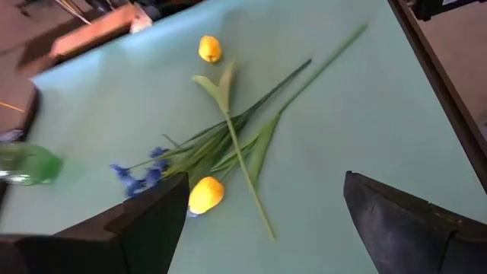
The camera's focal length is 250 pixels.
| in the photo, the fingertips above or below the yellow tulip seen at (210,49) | below |
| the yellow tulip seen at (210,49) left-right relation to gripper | left |
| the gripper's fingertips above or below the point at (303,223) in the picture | above |
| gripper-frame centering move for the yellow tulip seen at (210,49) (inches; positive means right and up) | (-2.6, 2.2) |
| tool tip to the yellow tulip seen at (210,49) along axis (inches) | 12.3 |
